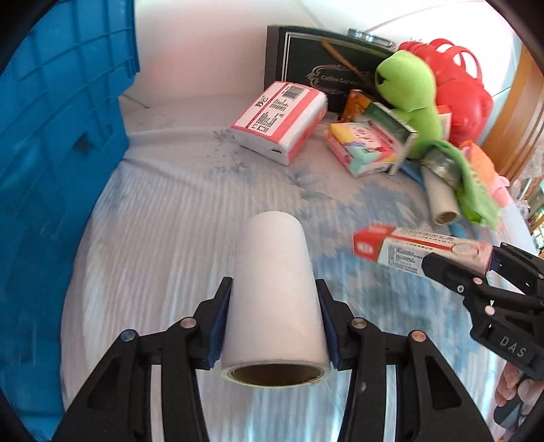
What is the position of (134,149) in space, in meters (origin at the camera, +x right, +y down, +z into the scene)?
(-0.232, -0.137, 0.280)

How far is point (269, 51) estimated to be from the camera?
286 mm

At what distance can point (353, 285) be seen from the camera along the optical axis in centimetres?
18.7

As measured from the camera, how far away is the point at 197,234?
20.6 cm

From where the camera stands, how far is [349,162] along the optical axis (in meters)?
0.256

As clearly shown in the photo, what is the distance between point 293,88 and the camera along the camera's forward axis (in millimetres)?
243

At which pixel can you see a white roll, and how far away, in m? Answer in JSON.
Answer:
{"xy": [272, 286], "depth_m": 0.086}

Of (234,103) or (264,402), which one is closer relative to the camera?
(264,402)

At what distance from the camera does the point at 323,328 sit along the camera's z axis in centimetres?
8.1

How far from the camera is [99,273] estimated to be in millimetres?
169

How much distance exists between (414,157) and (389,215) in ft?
0.483

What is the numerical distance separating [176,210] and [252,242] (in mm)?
146

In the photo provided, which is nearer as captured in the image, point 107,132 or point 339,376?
point 339,376

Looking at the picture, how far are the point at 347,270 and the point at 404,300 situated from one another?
75 millimetres

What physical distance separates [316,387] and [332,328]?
111mm

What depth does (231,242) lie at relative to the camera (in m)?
0.204

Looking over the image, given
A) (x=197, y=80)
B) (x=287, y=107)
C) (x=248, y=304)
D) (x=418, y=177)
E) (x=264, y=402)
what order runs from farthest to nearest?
1. (x=197, y=80)
2. (x=418, y=177)
3. (x=287, y=107)
4. (x=264, y=402)
5. (x=248, y=304)

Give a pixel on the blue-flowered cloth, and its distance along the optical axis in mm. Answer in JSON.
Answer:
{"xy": [163, 218], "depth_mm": 213}

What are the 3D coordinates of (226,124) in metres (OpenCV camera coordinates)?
(-0.075, -0.179, 0.317)
